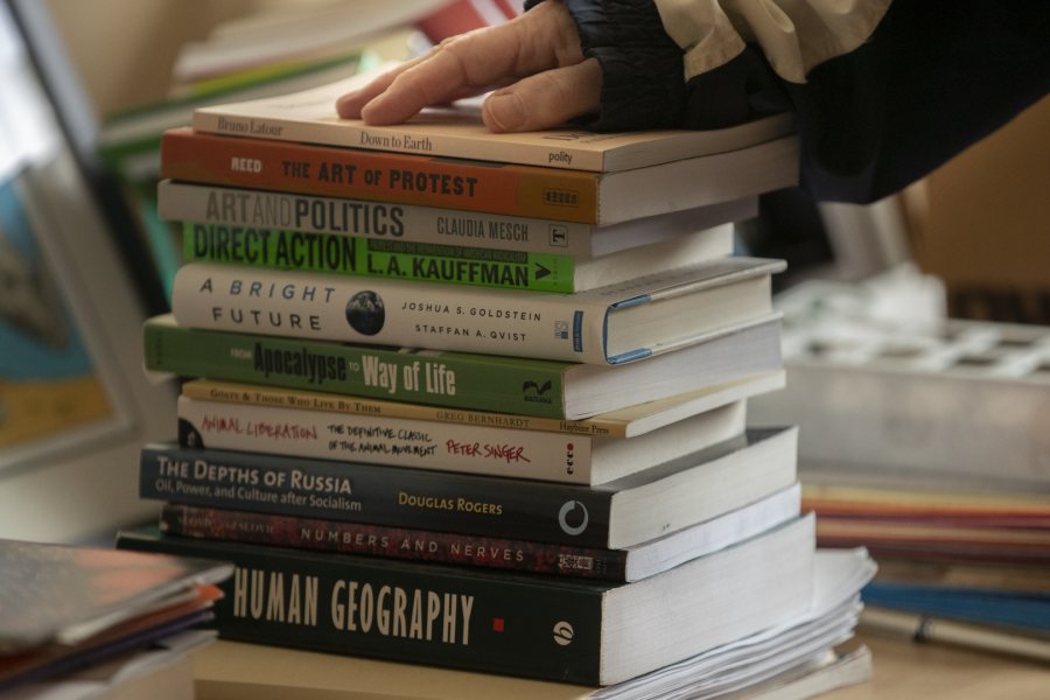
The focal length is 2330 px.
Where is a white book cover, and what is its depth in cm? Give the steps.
Position in the image: (480, 309)
Edges: (172, 305), (769, 309)
Span in pixels = sqrt((769 - 172)^2 + (309 - 305)^2) = 597 px
Actual span ≈ 25.8 cm
Depth = focal length * actual span / span in pixels = 2330 * 25.8 / 597 = 100.7 cm
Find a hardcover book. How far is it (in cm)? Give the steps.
Position in the image: (509, 604)
Edges: (117, 544), (803, 609)
Span in pixels = sqrt((803 - 117)^2 + (609 - 544)^2) = 689 px
Actual span ≈ 29.7 cm
Depth = focal length * actual span / span in pixels = 2330 * 29.7 / 689 = 100.4 cm
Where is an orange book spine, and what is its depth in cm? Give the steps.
Position in the image: (378, 176)
Edges: (161, 152), (595, 197)
Span in pixels = sqrt((595 - 161)^2 + (197 - 152)^2) = 436 px
Actual span ≈ 18.6 cm
Depth = focal length * actual span / span in pixels = 2330 * 18.6 / 436 = 99.4 cm
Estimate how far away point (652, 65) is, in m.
1.001
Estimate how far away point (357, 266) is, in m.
1.017
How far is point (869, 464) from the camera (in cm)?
123.4
